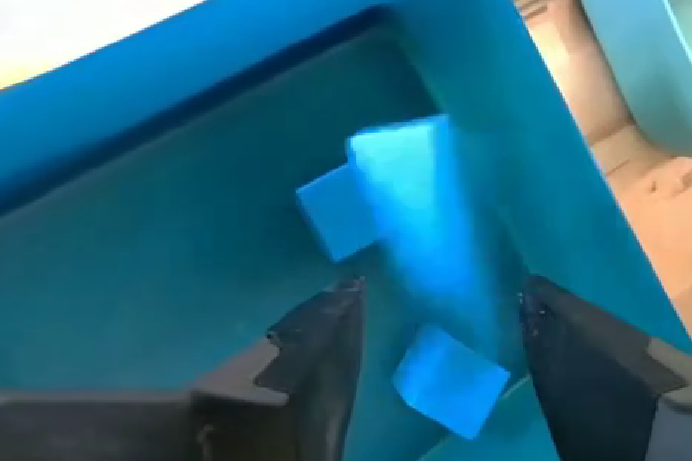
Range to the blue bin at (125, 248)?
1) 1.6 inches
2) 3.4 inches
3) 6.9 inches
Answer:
3) 6.9 inches
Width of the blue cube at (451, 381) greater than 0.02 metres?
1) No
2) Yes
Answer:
2) Yes
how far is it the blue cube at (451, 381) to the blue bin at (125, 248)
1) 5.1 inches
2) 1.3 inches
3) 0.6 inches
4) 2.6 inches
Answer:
1) 5.1 inches
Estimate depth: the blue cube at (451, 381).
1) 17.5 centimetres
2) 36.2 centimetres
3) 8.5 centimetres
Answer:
1) 17.5 centimetres
